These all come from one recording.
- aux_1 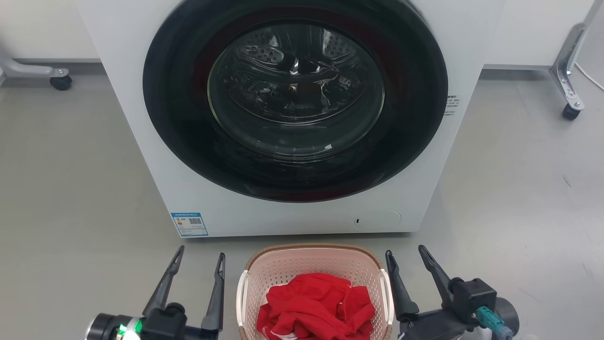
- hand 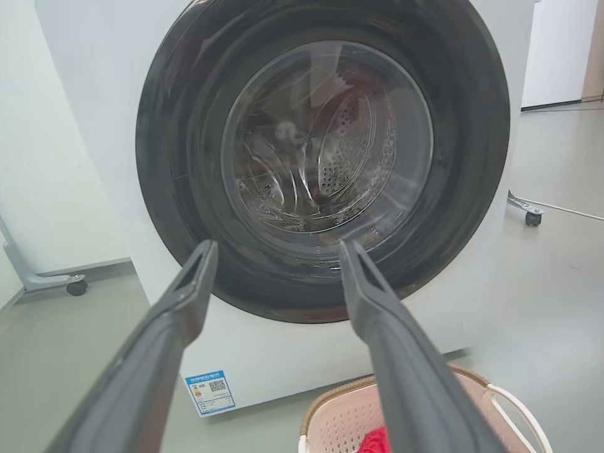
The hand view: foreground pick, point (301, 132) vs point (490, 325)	point (301, 132)
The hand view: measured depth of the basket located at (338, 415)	478 millimetres
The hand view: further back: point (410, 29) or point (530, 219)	point (530, 219)
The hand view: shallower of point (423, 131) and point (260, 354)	point (423, 131)
